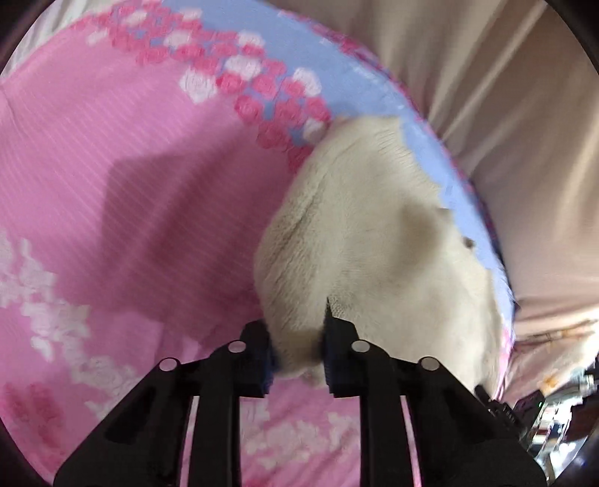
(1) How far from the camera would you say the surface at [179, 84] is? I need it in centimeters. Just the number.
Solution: 13.8
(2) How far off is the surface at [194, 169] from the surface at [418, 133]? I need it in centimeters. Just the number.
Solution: 34.8
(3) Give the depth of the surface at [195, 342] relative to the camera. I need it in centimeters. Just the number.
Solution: 12.3
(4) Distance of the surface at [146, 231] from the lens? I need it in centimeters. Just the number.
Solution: 11.9
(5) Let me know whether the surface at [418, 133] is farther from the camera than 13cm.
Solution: yes
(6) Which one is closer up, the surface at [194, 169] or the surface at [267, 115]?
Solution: surface at [194, 169]
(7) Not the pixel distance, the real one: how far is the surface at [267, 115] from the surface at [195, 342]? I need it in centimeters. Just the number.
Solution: 18.3
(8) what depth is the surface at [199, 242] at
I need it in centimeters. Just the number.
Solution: 13.5
